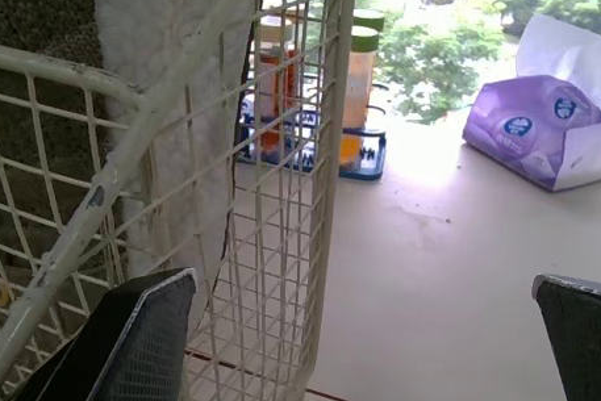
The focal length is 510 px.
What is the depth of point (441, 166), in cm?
52.4
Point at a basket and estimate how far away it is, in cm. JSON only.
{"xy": [53, 255], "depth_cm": 8.1}
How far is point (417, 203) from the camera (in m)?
0.456
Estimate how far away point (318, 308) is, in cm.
22.6
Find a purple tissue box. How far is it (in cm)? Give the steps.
Position in the image: (535, 124)
Opposite edges: (528, 178), (568, 84)
Apparent span = √((568 − 528)² + (178 − 84)²) = 102 px
True span ≈ 10.0 cm
Depth = focal length × true span / apparent span = 510 × 10.0 / 102 = 50.0 cm
